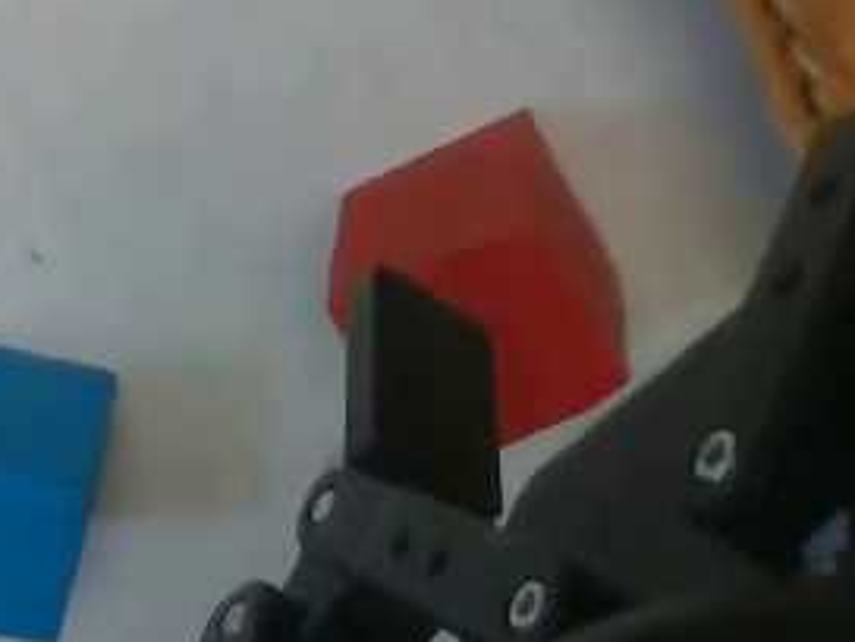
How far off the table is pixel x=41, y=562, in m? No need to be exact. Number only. 0.05
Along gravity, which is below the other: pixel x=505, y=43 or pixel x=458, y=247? pixel x=505, y=43
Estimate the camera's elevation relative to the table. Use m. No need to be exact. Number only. 0.38
